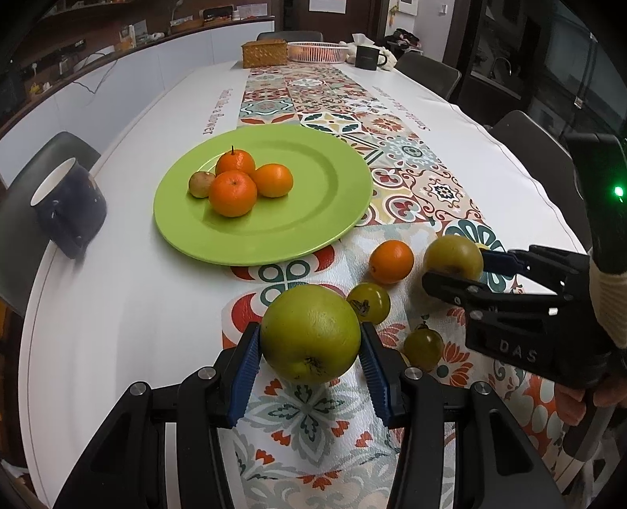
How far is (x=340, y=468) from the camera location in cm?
10.5

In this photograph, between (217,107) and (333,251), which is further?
(217,107)

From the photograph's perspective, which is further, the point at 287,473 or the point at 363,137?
the point at 363,137

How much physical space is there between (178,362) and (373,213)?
0.685ft

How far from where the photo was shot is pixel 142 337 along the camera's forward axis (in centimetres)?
14.4

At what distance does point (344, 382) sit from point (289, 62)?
1.00 meters

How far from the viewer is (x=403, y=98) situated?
1.607ft

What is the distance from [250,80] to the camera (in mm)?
529

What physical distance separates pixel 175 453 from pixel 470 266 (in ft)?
0.79

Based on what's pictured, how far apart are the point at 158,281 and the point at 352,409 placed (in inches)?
7.03

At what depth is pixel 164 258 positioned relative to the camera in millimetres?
187

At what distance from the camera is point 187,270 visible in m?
0.18

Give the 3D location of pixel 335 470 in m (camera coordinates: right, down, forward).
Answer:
(0.014, 0.131, 0.104)

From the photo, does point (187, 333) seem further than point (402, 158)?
No

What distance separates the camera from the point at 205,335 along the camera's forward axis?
152mm

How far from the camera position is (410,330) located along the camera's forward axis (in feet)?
0.53

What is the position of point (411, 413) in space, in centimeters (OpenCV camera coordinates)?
(2.9, 4.6, 5.6)

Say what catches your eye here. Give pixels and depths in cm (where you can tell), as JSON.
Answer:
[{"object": "green plate", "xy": [323, 186], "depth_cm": 23.7}, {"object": "large green apple", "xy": [310, 333], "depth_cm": 9.2}, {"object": "yellow-green pear", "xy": [452, 256], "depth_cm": 15.1}, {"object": "loose orange", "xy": [391, 260], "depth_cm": 16.5}, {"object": "dark blue mug", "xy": [71, 206]}, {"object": "patterned runner", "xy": [391, 127], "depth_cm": 35.4}]
